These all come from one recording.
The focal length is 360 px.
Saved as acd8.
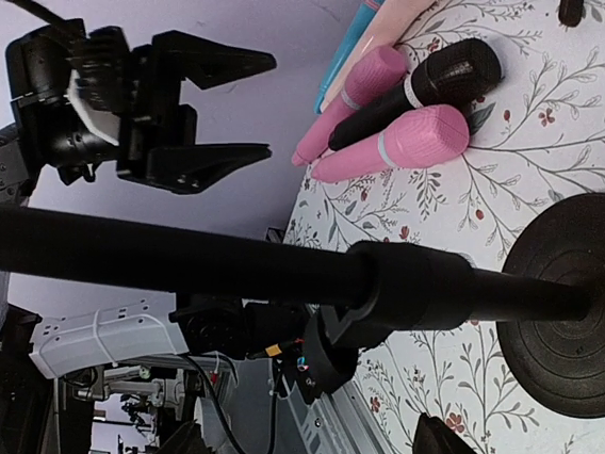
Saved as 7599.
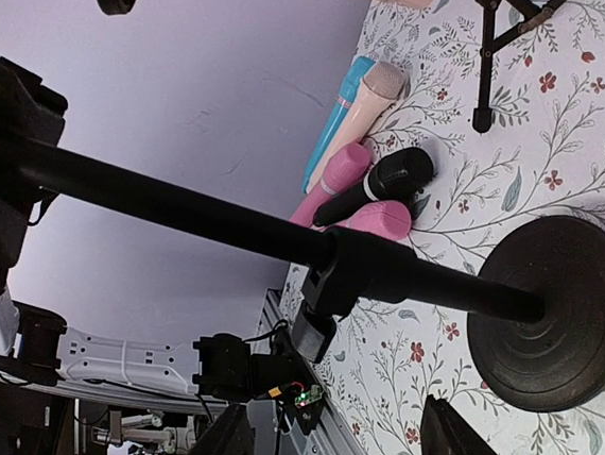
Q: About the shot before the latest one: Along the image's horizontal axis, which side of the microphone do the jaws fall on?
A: left
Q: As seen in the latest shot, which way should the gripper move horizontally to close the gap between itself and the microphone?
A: right
